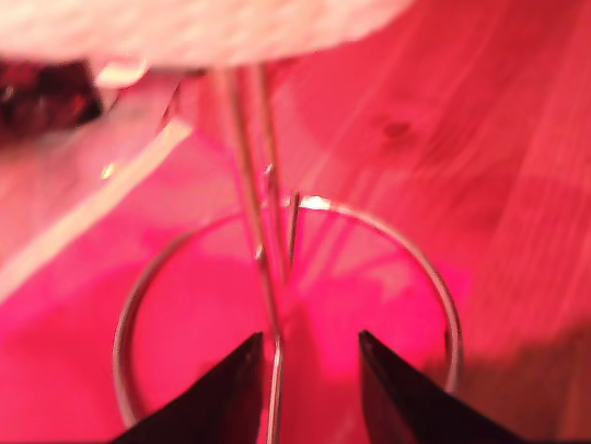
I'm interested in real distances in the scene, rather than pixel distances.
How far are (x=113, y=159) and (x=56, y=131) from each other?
42 millimetres

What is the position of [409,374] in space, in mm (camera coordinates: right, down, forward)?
(24, 32, 103)

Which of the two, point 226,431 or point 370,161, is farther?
point 370,161

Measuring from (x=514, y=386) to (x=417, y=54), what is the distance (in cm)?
20.3

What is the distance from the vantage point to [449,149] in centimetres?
25.6

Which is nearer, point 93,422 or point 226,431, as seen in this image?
point 226,431

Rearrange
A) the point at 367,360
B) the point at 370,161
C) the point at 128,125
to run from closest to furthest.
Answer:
the point at 367,360 < the point at 370,161 < the point at 128,125

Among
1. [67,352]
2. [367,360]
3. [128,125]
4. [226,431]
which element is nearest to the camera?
[226,431]

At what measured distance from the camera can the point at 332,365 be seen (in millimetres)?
190

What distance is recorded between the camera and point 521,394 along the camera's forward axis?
0.590 ft

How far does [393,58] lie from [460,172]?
0.317 ft

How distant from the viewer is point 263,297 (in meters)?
0.209

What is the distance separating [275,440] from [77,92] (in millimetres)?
204

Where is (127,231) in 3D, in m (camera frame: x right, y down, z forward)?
(-0.079, 0.005, 0.234)

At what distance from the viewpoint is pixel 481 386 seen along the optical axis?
18.2 cm

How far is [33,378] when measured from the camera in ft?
0.632

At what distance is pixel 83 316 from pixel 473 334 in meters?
0.160

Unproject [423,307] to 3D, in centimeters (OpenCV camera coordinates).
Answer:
(5.2, 3.5, 20.2)

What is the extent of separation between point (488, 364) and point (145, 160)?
0.190m

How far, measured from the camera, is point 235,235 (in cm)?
23.0

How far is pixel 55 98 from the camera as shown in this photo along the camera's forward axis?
26.1cm

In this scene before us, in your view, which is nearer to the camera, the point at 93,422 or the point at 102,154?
the point at 93,422

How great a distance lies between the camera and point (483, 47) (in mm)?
305
